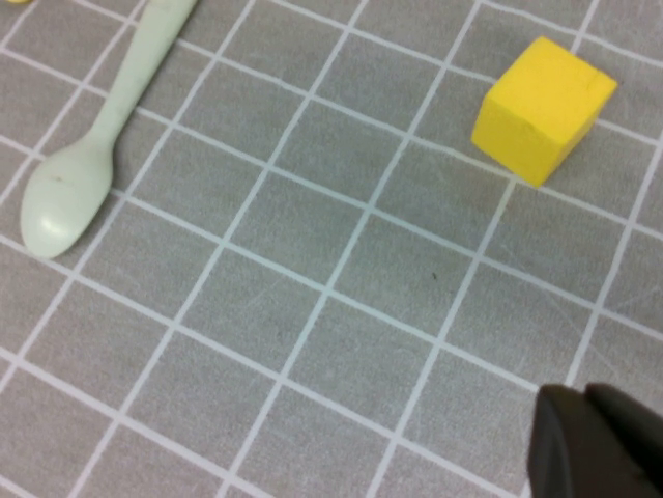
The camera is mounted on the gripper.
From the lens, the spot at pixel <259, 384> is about 0.242 meters away.
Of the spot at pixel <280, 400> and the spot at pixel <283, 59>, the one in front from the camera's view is the spot at pixel <280, 400>.
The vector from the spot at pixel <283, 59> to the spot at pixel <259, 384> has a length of 0.148 meters.
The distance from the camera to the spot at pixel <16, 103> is 0.289 meters.
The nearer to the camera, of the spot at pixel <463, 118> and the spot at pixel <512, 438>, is the spot at pixel <512, 438>.
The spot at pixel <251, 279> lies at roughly 0.256 meters from the camera.
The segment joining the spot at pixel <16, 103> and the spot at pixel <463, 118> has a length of 0.202 meters.
